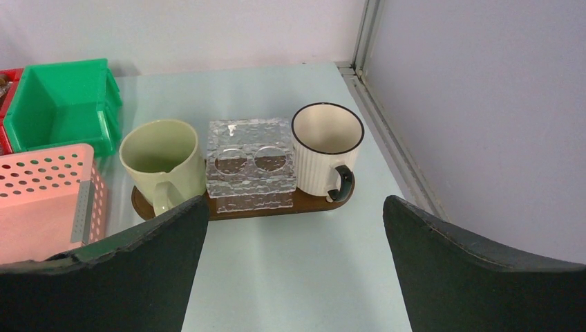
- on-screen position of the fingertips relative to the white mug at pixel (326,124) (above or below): Below
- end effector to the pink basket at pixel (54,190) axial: 0.15 meters
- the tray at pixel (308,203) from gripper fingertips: 0.25 meters
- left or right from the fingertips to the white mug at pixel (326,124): Right
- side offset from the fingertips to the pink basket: 0.33 meters to the left
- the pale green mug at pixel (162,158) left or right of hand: Left
